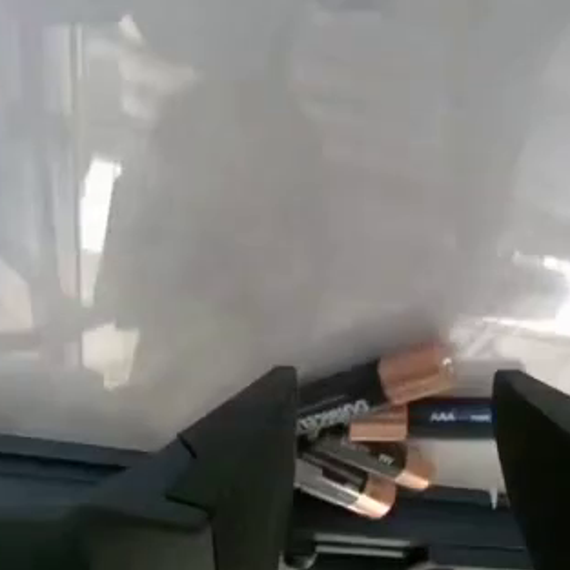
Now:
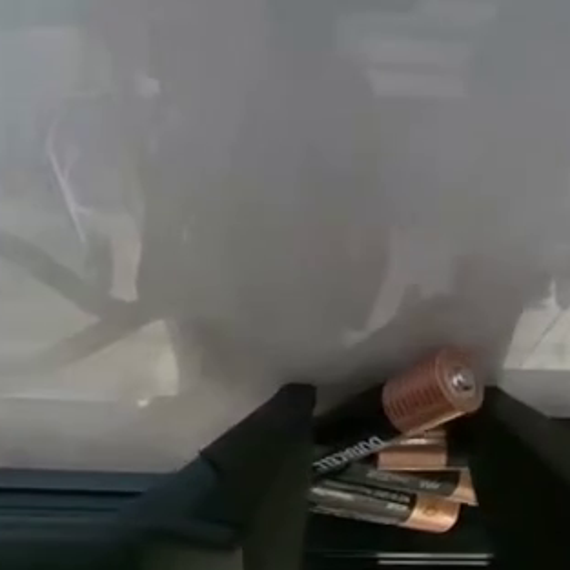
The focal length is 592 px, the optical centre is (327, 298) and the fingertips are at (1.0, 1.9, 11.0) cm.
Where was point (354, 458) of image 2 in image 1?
[335, 421]
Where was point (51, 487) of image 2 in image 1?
[14, 455]
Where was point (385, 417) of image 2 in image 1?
[379, 387]
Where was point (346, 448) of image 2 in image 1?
[331, 410]
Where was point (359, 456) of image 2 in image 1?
[340, 419]
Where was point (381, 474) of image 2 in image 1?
[350, 445]
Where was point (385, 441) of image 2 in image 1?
[370, 406]
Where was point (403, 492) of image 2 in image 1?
[360, 470]
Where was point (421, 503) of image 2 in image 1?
[370, 485]
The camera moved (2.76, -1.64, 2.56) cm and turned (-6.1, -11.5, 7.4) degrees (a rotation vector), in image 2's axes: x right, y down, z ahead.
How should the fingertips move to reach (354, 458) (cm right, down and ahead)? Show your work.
Same point in image 1: (335, 421)
Lens distortion: small
Corrected for the turn = (335, 421) rotated by (6.1, 11.5, -7.4) degrees = (467, 349)
Shift in x = 467 - 354 = 113 px
Pixels from centre = 467 - 327 = 140 px
Depth = (focal length * move right - pixels from centre * move ahead) / shift = (592 * 2.76 - 140 * 2.56) / 113 = (1633.92 - 358.4) / 113 = 1275.52 / 113 = 11.3 cm
Right of the camera = (x - centre x) * depth / focal length = (354 - 327) * 11.3 / 592 = 0.5 cm
Down from the camera = (y - centre y) * depth / focal length = (458 - 298) * 11.3 / 592 = 3.1 cm
Offset = (right, down, depth) - fingertips = (0.5, 3.1, 11.3) - (1.0, 1.9, 11.0) = (-0.5, 1.2, 0.3) cm
If I closed now, would that point be between the fingertips? maybe
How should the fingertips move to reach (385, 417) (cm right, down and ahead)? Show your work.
Same point in image 1: (379, 387)
Lens distortion: small
Corrected for the turn = (379, 387) rotated by (6.1, 11.5, -7.4) degrees = (509, 310)
Shift in x = 509 - 385 = 124 px
Pixels from centre = 509 - 327 = 182 px
Depth = (focal length * move right - pixels from centre * move ahead) / shift = (592 * 2.76 - 182 * 2.56) / 124 = (1633.92 - 465.92) / 124 = 1168 / 124 = 9.4 cm
Right of the camera = (x - centre x) * depth / focal length = (385 - 327) * 9.4 / 592 = 0.9 cm
Down from the camera = (y - centre y) * depth / focal length = (417 - 298) * 9.4 / 592 = 1.9 cm
Offset = (right, down, depth) - fingertips = (0.9, 1.9, 9.4) - (1.0, 1.9, 11.0) = (-0.1, 0.0, -1.6) cm
If I closed now, would that point be between the fingertips? yes
